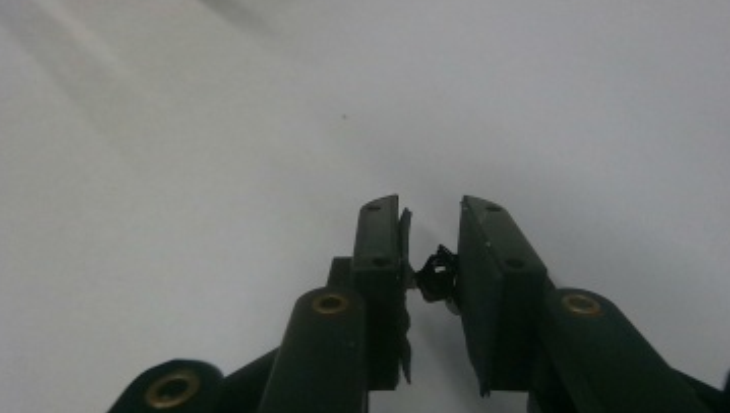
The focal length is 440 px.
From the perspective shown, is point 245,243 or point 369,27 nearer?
point 245,243

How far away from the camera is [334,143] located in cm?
15.9

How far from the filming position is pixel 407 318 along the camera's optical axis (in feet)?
0.397

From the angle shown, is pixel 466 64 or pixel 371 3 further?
pixel 371 3

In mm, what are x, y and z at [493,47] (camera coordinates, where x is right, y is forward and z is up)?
(51, 174, 63)

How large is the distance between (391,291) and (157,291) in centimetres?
9.4

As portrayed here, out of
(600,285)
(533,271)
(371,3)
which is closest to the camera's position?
(533,271)

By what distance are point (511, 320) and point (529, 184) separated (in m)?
0.082

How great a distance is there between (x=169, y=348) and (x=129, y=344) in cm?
1.2

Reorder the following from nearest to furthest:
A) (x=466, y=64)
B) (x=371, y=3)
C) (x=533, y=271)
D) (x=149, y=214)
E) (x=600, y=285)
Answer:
(x=533, y=271) → (x=600, y=285) → (x=149, y=214) → (x=466, y=64) → (x=371, y=3)

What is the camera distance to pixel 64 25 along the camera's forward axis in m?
0.204

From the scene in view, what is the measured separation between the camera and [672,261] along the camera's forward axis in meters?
0.127

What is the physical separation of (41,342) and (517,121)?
0.167 meters

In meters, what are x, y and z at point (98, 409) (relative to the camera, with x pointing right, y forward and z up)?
(-0.073, 0.123, -0.056)

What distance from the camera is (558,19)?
17.9cm

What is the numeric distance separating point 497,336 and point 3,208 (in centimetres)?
17.1

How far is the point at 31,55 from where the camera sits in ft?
0.641

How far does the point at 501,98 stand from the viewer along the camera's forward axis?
162 mm

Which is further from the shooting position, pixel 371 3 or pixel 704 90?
pixel 371 3

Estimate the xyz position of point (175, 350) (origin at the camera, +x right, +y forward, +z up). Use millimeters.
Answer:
(-54, 129, -41)

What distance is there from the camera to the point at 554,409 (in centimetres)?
6.5

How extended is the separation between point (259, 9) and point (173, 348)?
0.478 ft

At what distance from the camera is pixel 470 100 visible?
0.533ft
